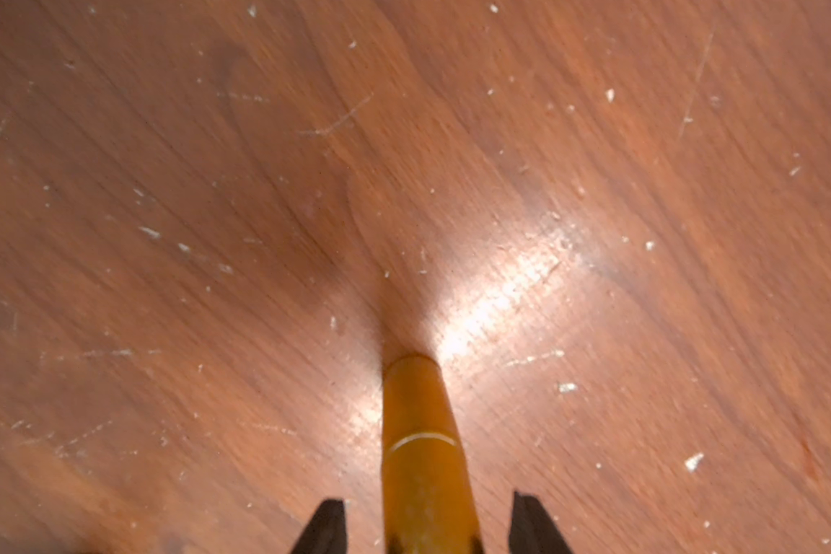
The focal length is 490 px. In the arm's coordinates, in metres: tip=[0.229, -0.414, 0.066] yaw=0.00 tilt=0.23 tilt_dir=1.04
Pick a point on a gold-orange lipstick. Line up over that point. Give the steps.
Gold-orange lipstick: pixel (423, 467)
Spot straight below the gripper: (434, 513)
Error right in the picture ≈ -0.002 m
Error up in the picture ≈ 0.006 m
Picture right, in the arm's axes = (cos(yaw), sin(yaw)) = (cos(0.00), sin(0.00)) = (1.000, 0.000)
Picture up, in the arm's axes = (-sin(yaw), cos(yaw)) = (0.000, 1.000)
Move = error right * picture right + error up * picture up = -0.002 * (1.000, 0.000) + 0.006 * (0.000, 1.000) = (-0.002, 0.006) m
Target = tip + move = (0.229, -0.414) + (-0.002, 0.006) = (0.227, -0.408) m
Length of the move = sqrt((-0.002)^2 + 0.006^2) = 0.006 m
Lined up before moving (within 0.02 m)? 0.006 < 0.02, so yes
